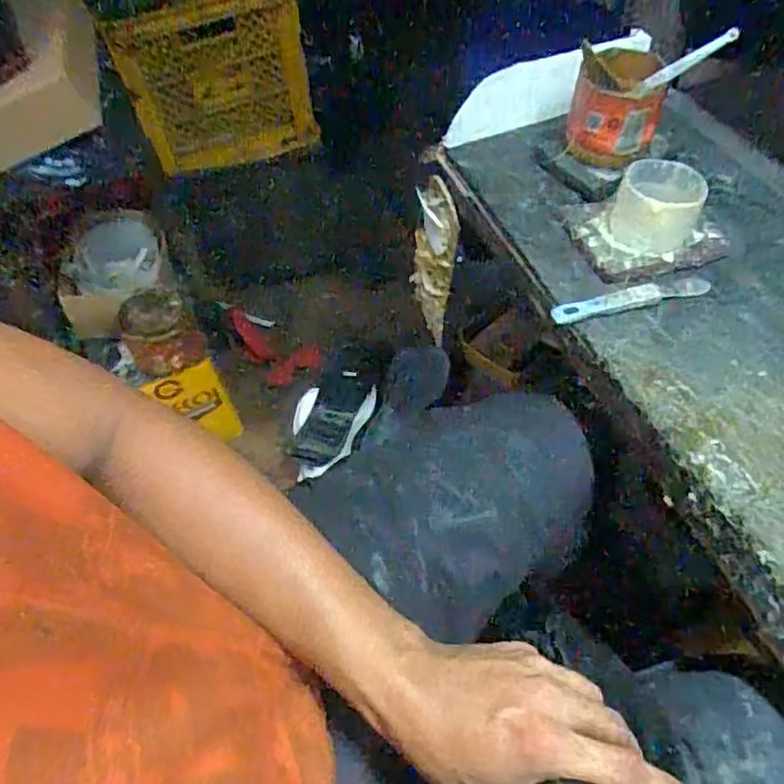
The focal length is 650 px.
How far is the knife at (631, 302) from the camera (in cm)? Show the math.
Edge pixels: (551, 316), (709, 282)
Real span across the view ≈ 13.3 cm
Span in pixels = √((709 − 551)² + (316 − 282)²) = 162 px
Depth = focal length × real span / span in pixels = 650 × 13.3 / 162 = 53.4 cm
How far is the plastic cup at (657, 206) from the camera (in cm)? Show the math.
Edge pixels: (610, 206), (704, 205)
Real span across the view ≈ 8.1 cm
Span in pixels = √((704 − 610)² + (206 − 205)²) = 94 px
Depth = focal length × real span / span in pixels = 650 × 8.1 / 94 = 56.0 cm
